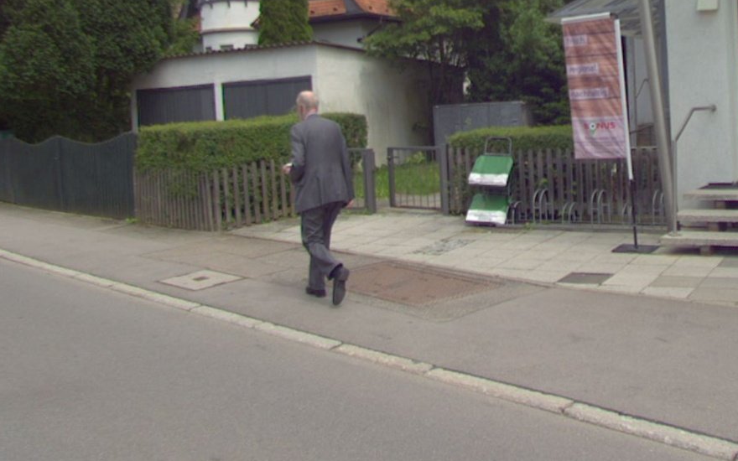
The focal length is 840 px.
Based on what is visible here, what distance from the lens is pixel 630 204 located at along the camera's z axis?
951 centimetres

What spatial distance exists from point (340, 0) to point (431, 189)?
14.7 m

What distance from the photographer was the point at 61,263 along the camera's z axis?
10.2 metres

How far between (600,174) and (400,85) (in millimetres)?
9909

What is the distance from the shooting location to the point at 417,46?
17418 mm

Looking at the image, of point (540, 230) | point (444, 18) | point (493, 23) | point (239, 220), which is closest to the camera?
point (540, 230)

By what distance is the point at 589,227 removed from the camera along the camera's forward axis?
927 centimetres

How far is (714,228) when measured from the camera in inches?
305

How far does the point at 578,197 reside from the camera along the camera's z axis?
996 cm

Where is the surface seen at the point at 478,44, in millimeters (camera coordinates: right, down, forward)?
(2379, -3934, 17913)

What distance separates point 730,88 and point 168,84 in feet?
43.9

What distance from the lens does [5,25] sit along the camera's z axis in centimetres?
1897

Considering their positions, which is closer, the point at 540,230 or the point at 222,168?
the point at 540,230

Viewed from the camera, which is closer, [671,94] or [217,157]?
[671,94]

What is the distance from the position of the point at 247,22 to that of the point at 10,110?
11.3 m

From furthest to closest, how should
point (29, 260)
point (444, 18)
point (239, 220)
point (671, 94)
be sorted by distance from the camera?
point (444, 18)
point (239, 220)
point (29, 260)
point (671, 94)

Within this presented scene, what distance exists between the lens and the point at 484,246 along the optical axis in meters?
8.84

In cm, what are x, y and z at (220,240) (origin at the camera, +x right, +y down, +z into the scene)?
(-171, 9, 1045)

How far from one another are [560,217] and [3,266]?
256 inches

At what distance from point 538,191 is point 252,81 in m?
9.05

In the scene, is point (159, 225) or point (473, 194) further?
point (159, 225)

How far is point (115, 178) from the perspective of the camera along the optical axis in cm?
1383

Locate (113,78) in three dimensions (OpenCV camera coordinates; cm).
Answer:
(-536, -319, 1872)
